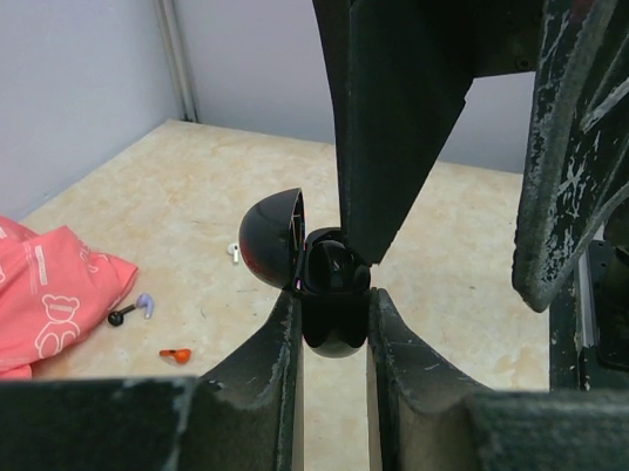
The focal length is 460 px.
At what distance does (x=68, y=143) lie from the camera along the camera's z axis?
2.385 feet

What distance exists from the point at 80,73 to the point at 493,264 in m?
0.665

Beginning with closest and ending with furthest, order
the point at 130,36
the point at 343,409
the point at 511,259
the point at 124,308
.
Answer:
the point at 343,409, the point at 124,308, the point at 511,259, the point at 130,36

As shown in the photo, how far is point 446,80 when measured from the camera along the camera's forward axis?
0.138 metres

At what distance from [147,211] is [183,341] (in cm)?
26.0

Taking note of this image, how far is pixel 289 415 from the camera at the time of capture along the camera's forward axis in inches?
3.75

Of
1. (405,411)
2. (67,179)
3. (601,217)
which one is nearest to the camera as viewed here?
(405,411)

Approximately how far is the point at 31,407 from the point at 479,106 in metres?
0.777

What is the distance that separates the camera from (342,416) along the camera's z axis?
40.6cm

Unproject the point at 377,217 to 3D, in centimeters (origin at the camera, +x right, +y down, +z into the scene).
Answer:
(1.7, -0.5, 12.7)

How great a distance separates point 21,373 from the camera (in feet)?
1.389

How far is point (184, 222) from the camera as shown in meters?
0.645

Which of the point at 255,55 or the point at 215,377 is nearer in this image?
the point at 215,377

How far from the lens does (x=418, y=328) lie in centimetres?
48.0

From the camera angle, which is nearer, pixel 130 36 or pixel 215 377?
pixel 215 377

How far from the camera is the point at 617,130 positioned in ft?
0.303

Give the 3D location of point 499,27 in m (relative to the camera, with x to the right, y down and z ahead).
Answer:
(0.055, -0.062, 0.134)

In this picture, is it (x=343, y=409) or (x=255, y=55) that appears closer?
(x=343, y=409)

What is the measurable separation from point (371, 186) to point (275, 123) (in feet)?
2.644

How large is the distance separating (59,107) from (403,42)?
0.716 m

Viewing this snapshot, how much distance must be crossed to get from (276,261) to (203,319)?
1.330ft

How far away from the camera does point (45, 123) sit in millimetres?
682

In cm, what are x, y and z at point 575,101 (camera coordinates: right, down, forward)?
(4.6, -2.4, 7.8)
